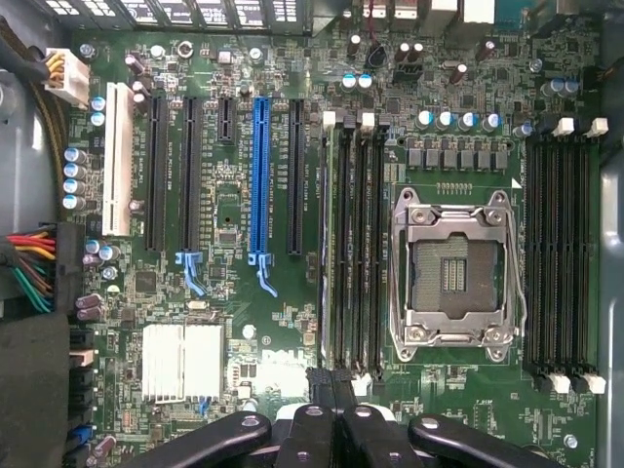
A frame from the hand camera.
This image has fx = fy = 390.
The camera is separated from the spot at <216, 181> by 23 cm.
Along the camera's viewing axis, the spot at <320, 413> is 10 cm out.
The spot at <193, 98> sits 22 cm from the camera.
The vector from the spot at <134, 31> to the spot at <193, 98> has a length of 6 cm.
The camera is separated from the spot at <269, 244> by 23 cm.
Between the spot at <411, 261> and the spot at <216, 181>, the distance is 13 cm.
